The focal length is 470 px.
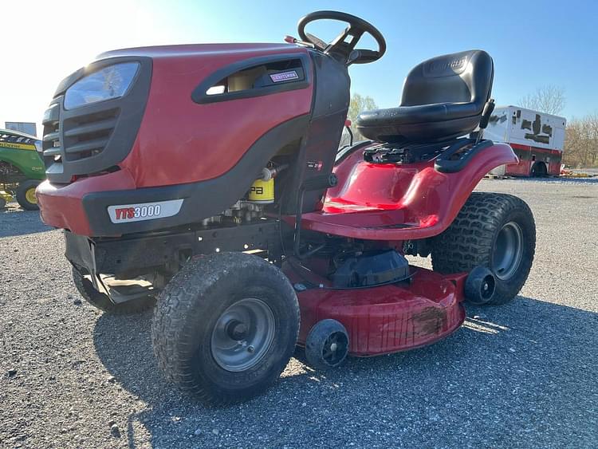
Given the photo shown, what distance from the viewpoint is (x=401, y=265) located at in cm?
295

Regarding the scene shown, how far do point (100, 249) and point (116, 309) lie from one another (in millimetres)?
1344

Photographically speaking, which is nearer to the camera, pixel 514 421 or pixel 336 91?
pixel 514 421

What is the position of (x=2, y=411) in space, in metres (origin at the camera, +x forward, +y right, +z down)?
(2.10, -1.32, 0.84)

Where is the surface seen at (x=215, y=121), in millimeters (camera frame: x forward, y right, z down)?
(2066, -367, -453)

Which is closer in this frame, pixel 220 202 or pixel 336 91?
pixel 220 202

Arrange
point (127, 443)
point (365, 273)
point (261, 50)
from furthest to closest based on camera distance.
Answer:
point (365, 273), point (261, 50), point (127, 443)

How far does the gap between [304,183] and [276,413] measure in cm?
120

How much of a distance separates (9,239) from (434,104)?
5.92 metres

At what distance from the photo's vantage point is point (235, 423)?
203 centimetres

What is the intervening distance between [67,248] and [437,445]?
2024 millimetres

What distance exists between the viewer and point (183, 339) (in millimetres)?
1948

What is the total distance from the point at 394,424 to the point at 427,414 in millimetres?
192

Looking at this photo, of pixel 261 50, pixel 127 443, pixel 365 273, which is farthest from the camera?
pixel 365 273

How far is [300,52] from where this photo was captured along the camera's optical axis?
2.40 m

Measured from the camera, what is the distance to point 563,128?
23.4m

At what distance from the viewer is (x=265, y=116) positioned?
7.31 ft

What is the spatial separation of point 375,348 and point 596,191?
1625 centimetres

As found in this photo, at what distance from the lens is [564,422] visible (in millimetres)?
2076

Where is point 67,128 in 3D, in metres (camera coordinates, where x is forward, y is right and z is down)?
(2.06, -1.02, -0.42)

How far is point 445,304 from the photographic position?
279 centimetres

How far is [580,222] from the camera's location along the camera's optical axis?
8.50 meters

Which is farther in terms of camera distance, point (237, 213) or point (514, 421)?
point (237, 213)
